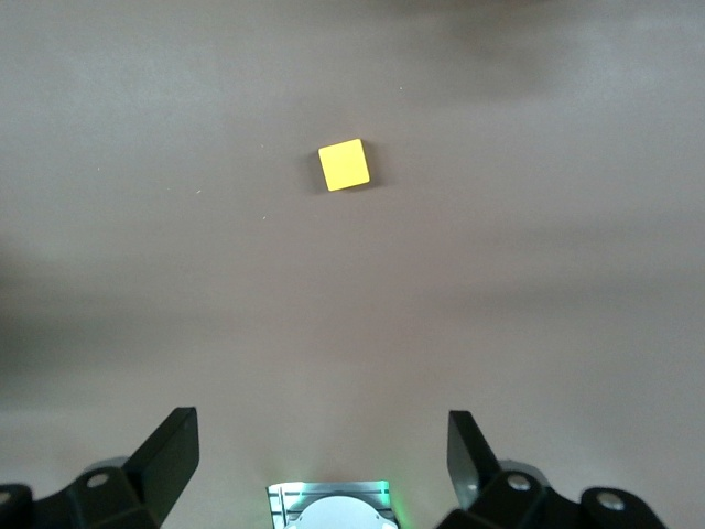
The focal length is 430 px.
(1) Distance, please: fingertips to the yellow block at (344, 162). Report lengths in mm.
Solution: 371
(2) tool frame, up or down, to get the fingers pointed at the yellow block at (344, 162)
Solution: up
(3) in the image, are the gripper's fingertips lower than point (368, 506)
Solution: no
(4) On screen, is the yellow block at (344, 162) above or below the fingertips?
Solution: above
